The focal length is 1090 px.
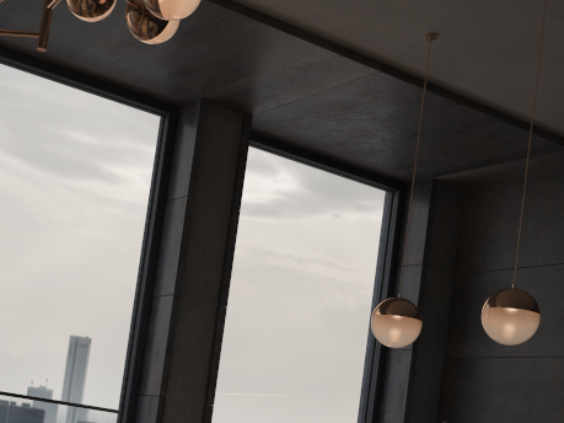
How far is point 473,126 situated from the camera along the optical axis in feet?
21.5

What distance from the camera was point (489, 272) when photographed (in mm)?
7479

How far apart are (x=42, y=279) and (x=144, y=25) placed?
2.68m

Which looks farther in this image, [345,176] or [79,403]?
[345,176]

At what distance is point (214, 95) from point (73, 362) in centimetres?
178

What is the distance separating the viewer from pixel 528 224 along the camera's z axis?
288 inches

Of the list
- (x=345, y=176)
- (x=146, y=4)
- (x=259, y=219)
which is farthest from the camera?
(x=345, y=176)

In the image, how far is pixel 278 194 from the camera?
7245 mm

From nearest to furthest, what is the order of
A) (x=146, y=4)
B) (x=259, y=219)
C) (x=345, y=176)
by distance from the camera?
(x=146, y=4) → (x=259, y=219) → (x=345, y=176)

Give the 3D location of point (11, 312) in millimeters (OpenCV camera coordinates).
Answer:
(-1525, 565, 6026)

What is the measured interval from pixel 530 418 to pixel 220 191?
7.94 ft

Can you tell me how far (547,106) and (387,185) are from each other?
173 cm

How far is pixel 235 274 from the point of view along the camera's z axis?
22.9ft

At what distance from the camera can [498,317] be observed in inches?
178

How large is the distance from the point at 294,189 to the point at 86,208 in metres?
1.55

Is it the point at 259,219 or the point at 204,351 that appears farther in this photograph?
the point at 259,219

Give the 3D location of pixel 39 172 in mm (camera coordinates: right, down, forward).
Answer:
(-1391, -223, 6245)

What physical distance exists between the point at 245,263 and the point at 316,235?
0.62m

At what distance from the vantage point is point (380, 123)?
22.0 ft

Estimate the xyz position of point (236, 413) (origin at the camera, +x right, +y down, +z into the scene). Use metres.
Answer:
(-0.29, 1.29, 6.84)

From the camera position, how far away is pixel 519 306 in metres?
4.51

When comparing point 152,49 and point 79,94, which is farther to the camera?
point 79,94

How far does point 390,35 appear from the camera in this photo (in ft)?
18.2
